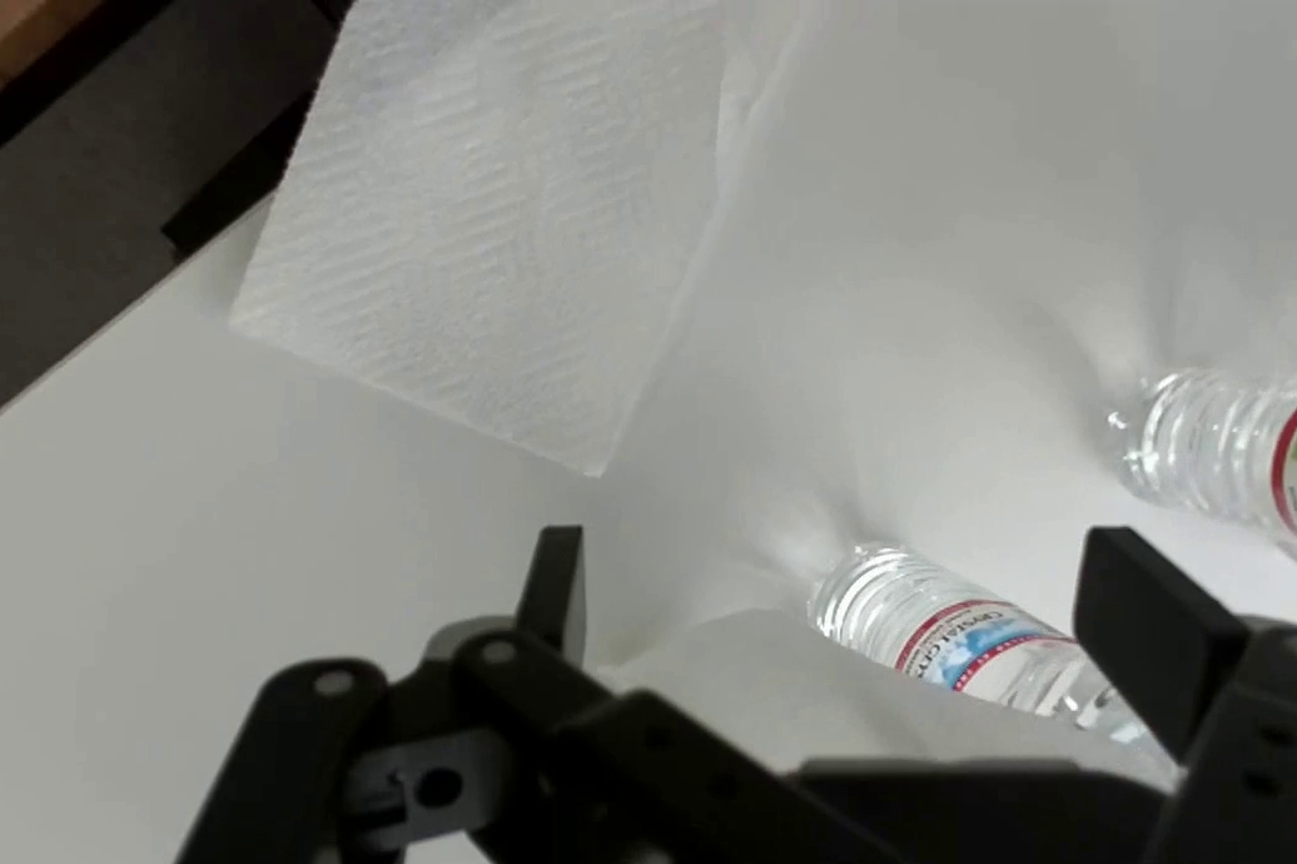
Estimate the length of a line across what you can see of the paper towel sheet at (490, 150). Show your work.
Real size ~ 15.9 cm
Opposite edges: (321, 80), (713, 243)
Apparent size = sqrt((713 - 321)**2 + (243 - 80)**2) = 425 px
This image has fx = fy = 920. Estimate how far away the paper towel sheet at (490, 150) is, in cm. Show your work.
Depth = focal length * real size / apparent size = 920 * 15.9 / 425 = 34.4 cm
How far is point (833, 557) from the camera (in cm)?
40.9
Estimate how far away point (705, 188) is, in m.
0.370
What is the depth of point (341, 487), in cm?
36.3
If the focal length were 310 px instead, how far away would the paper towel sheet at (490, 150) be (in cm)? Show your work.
Depth = focal length * real size / apparent size = 310 * 15.9 / 425 = 11.6 cm
